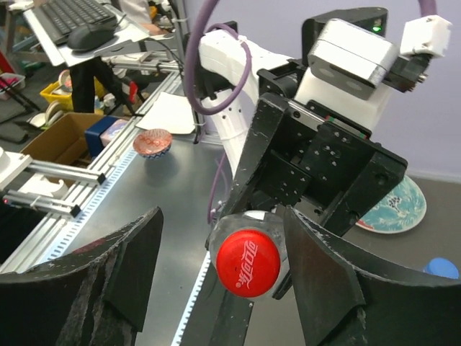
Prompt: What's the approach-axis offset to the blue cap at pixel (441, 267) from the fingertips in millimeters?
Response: 59

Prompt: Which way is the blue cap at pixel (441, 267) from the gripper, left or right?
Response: right

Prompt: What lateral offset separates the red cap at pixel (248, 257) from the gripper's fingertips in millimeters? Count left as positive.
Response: -12

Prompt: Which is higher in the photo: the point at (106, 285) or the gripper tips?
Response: the gripper tips

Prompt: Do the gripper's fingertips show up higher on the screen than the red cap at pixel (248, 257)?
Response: yes

